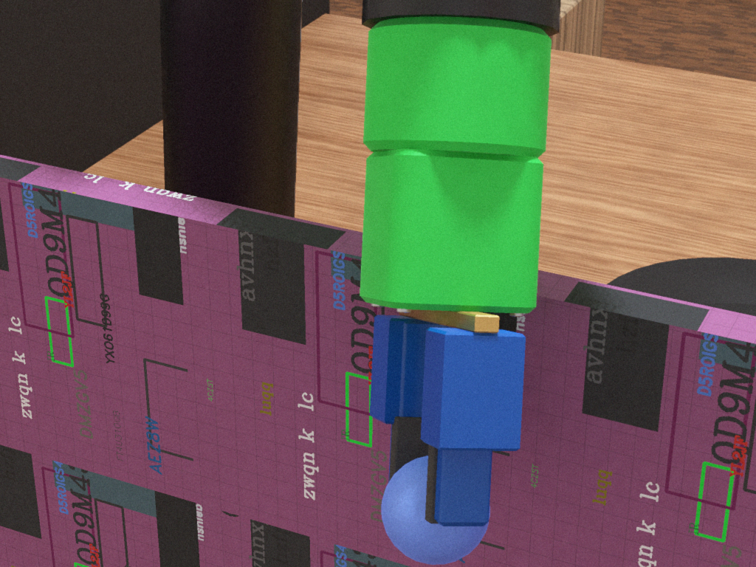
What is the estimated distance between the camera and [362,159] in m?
1.527

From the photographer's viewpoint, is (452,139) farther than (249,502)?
No

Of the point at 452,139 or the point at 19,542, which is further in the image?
the point at 19,542

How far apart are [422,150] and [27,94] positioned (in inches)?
36.17

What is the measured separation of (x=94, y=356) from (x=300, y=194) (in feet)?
2.469

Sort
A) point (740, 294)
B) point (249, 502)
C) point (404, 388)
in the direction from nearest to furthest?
point (404, 388) → point (249, 502) → point (740, 294)

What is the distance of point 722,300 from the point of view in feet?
4.175

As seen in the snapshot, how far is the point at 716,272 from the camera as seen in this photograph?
4.249 feet

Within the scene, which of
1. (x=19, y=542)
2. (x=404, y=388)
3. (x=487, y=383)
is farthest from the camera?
(x=19, y=542)

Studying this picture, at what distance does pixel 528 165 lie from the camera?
0.552 metres

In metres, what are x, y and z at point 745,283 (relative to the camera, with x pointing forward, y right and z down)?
(1.285, 0.300, 0.000)

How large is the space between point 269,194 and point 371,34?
27.4cm

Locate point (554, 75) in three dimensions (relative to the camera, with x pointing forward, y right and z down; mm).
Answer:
(1729, 194, -228)

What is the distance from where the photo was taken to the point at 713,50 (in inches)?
158.94

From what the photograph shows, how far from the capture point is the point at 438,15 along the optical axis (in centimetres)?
54.0

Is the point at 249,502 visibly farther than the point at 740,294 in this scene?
No

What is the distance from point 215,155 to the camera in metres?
0.802

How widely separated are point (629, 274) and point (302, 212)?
31.3 cm

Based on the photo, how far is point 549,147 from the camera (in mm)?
1556

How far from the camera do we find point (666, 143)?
1.565 meters

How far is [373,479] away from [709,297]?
26.01 inches

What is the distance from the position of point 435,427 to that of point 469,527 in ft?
0.159

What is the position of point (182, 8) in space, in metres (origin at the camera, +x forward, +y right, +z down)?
(0.757, -0.094, -0.132)
